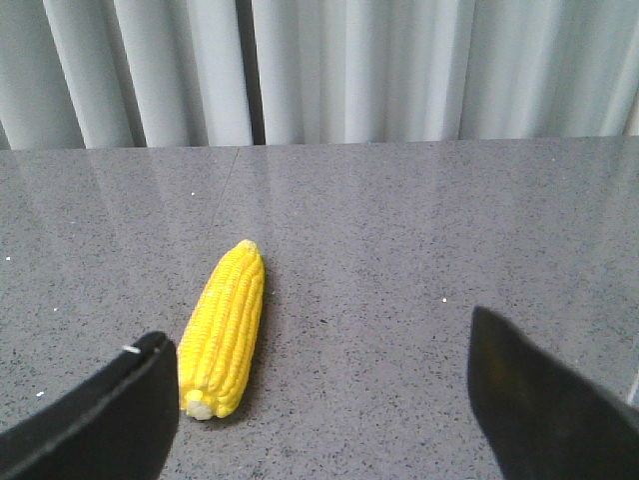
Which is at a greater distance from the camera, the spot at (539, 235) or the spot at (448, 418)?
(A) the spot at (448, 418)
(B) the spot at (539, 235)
(B)
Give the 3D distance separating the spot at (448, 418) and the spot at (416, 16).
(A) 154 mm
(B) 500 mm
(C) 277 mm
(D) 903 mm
(B)
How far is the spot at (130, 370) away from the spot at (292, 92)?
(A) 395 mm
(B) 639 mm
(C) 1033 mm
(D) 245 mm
(B)
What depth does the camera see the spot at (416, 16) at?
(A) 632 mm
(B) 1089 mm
(A)
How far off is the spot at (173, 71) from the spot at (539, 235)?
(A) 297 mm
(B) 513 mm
(B)
